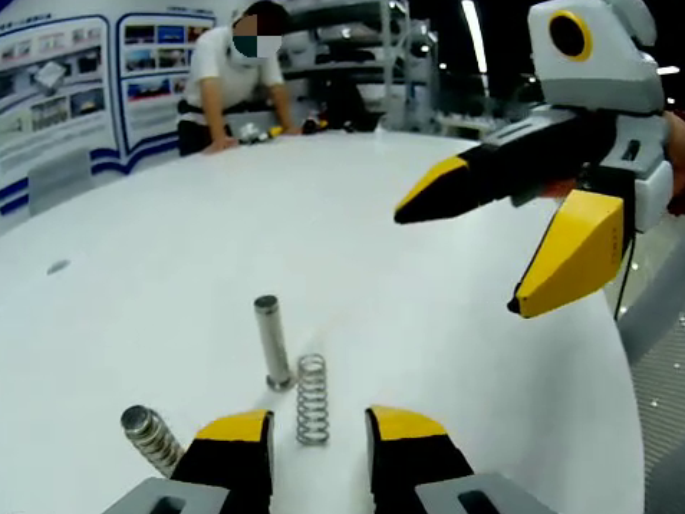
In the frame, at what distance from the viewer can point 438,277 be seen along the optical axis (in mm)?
261

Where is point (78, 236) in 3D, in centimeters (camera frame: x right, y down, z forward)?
(-43.4, -4.0, 36.3)

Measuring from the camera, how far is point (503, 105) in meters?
4.086

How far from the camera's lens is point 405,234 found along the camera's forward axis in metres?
0.342

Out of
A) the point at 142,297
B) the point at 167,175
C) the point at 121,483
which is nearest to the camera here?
the point at 121,483

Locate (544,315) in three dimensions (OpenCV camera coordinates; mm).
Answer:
(169, 46, 209)

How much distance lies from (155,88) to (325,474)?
2524 millimetres

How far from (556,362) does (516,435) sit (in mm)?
73

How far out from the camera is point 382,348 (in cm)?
18.7

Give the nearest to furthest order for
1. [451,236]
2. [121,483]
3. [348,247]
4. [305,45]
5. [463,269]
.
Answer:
[121,483] < [463,269] < [348,247] < [451,236] < [305,45]

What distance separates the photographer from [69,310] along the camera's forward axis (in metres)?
0.200

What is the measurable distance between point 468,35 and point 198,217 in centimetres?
538.2

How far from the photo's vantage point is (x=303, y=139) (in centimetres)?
119.6

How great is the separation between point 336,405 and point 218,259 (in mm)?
203

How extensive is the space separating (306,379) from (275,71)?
5.083 ft

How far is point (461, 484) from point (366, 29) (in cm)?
416.2

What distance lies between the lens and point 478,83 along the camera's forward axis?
402.0cm

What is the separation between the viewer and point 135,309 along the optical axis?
212 mm

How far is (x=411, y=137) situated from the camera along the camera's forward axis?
4.332 feet

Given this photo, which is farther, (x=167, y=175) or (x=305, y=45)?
(x=305, y=45)

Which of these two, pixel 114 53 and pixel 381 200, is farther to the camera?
pixel 114 53

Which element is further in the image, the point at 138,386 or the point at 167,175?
the point at 167,175

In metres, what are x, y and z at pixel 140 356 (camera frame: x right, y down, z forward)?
(-0.138, 0.068, 0.167)
